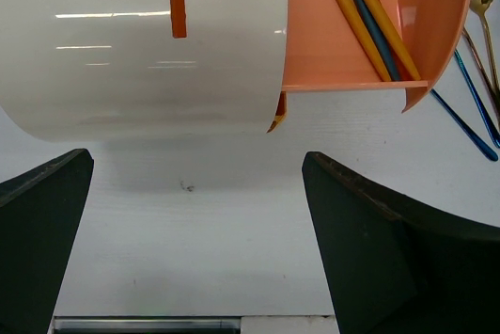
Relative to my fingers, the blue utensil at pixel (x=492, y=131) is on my right.
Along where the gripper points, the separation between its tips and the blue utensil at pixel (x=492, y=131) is 7.1 inches.
